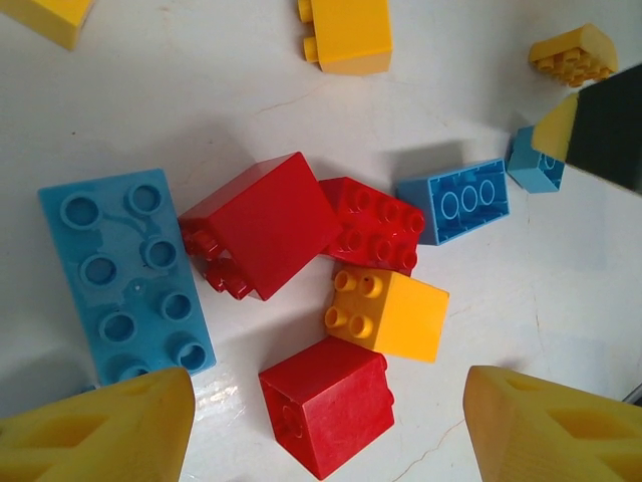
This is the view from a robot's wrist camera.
horizontal and vertical gripper correction for the red brick near (326, 406) = 0 centimeters to the left and 4 centimeters down.
fingertips → the long blue plate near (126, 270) = 6 centimeters.
the yellow brick near (387, 315) offset left or right of the jaws = 2 centimeters to the right.
fingers to the red brick near (326, 406) forward along the approach axis = 3 centimeters.
